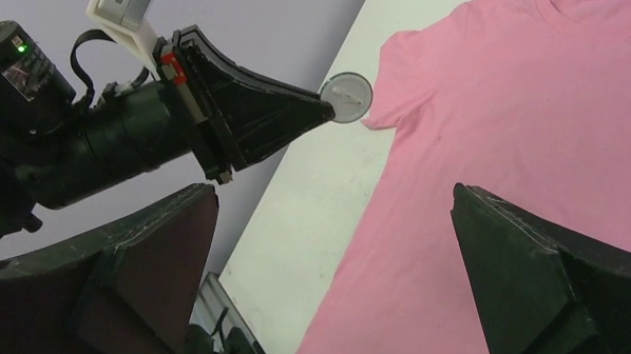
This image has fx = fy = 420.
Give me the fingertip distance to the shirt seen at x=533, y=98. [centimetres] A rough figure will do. Measured from the fingertips, the shirt seen at x=533, y=98 is 39 cm away.
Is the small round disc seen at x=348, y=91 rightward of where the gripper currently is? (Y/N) Y
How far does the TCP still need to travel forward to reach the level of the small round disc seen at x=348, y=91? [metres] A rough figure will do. The remaining forward travel before the fingers are even with the small round disc seen at x=348, y=91 is 0.14 m.
